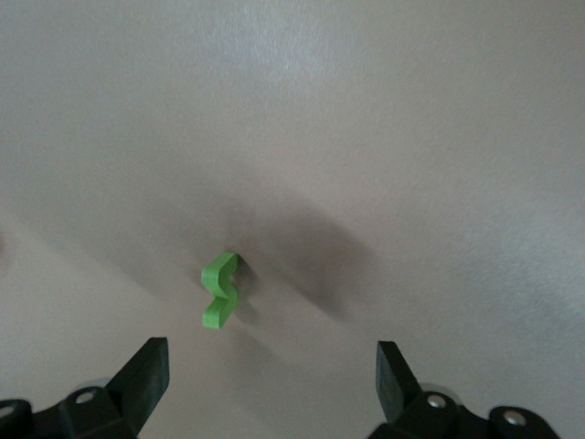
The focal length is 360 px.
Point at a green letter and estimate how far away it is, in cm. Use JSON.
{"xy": [220, 289], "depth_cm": 16.7}
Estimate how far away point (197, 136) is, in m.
0.18
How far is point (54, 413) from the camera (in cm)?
10.4
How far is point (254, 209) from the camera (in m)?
0.18
